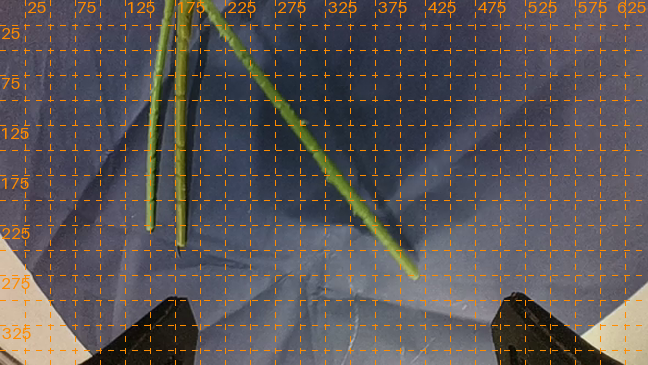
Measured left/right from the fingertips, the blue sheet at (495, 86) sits 67 millimetres to the right.
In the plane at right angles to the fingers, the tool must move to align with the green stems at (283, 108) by 31 millimetres to the left and 16 millimetres up.
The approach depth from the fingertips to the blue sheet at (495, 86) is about 94 millimetres.
